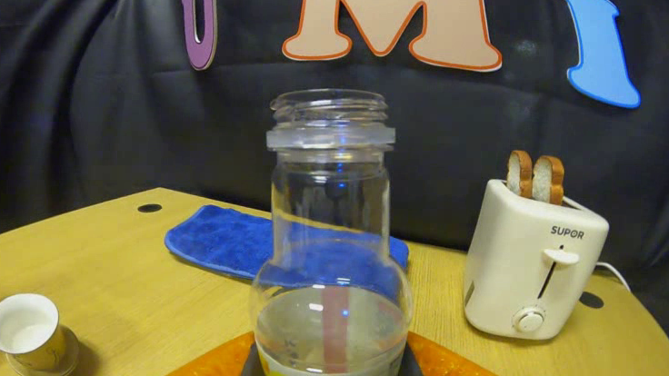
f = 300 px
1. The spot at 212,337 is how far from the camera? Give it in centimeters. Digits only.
23.2
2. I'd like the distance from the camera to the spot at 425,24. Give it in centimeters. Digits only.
40.1
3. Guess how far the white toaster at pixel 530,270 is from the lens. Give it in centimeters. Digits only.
22.2
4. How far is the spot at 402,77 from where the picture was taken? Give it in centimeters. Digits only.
44.6
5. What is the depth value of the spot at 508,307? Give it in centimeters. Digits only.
23.5
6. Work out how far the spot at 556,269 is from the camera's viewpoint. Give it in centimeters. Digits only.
20.6
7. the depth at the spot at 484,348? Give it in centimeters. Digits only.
23.5
